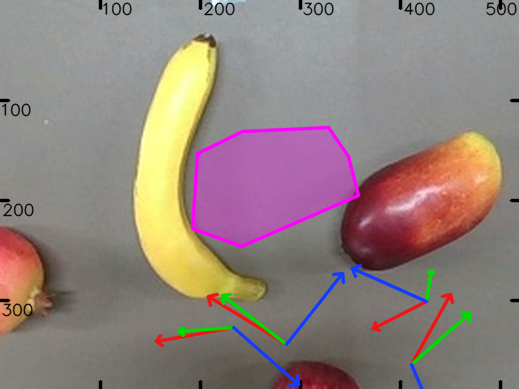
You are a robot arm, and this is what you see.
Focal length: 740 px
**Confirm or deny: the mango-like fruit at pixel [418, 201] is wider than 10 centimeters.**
no

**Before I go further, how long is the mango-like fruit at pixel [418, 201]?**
11.7 centimeters

